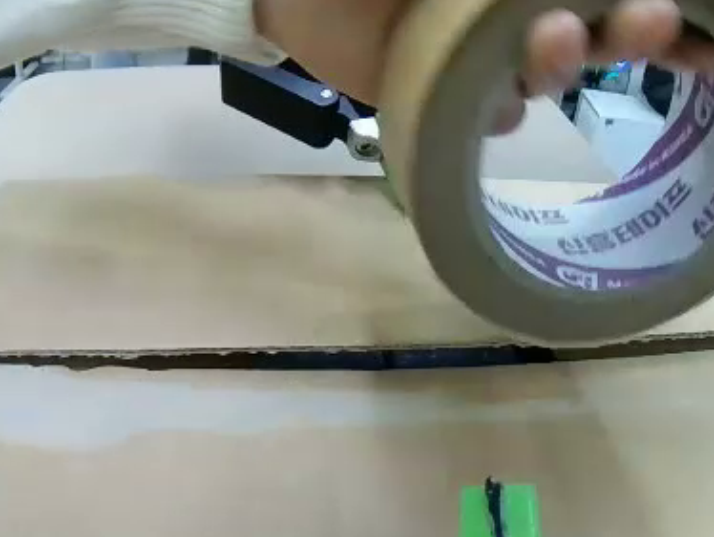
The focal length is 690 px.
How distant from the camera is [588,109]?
6.445ft

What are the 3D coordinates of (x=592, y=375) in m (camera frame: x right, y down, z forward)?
(0.075, 0.034, 0.210)

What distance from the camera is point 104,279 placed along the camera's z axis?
22.4cm

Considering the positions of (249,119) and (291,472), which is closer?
(291,472)

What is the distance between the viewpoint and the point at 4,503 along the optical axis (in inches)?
5.74

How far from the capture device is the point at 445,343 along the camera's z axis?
0.705ft

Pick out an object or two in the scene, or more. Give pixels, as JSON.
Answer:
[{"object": "brown tape roll", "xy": [430, 165]}]

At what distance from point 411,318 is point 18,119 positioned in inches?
21.21

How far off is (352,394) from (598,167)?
0.468 m

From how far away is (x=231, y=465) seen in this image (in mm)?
163

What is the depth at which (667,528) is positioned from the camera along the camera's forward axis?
152 mm

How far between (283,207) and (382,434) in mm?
129

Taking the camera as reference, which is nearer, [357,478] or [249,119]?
[357,478]

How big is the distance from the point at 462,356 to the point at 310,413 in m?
0.061

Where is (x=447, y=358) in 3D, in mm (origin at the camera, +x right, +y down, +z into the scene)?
(28, 28, 216)

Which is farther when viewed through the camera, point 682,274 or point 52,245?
point 52,245

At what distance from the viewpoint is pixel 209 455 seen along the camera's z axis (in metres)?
0.165

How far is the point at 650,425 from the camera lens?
186mm
